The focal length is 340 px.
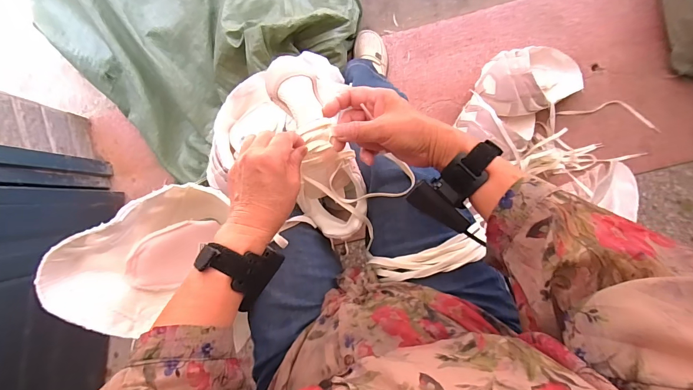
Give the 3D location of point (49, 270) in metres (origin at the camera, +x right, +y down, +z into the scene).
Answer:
(-0.269, 0.069, 0.307)

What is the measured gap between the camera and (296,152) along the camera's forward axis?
1.226 ft

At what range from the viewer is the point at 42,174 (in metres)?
0.744

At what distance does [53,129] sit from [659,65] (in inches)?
59.86

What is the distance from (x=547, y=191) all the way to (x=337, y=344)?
24.0 centimetres

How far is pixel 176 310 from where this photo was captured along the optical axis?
28.1 centimetres

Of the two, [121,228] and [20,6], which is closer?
[121,228]

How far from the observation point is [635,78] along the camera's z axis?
86.6cm

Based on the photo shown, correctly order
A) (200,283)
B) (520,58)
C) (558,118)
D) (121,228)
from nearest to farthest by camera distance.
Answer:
(200,283)
(121,228)
(520,58)
(558,118)

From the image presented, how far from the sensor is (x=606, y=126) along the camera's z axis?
0.852 meters

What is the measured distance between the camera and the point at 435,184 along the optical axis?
0.353m

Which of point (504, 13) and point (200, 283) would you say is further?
point (504, 13)

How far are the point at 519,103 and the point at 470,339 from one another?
0.626 m

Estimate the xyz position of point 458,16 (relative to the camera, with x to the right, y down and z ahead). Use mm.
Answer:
(295, -472, 896)

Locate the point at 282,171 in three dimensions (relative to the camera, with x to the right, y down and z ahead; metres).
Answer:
(-0.062, -0.023, 0.329)

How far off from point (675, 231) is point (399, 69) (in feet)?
2.634

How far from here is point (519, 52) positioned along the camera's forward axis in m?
0.756

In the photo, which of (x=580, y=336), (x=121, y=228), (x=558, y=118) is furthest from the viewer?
(x=558, y=118)

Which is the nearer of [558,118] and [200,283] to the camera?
[200,283]

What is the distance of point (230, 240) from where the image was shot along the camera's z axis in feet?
1.009

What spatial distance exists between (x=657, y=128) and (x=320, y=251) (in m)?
0.957

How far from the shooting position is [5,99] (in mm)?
735

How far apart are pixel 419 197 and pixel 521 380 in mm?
189
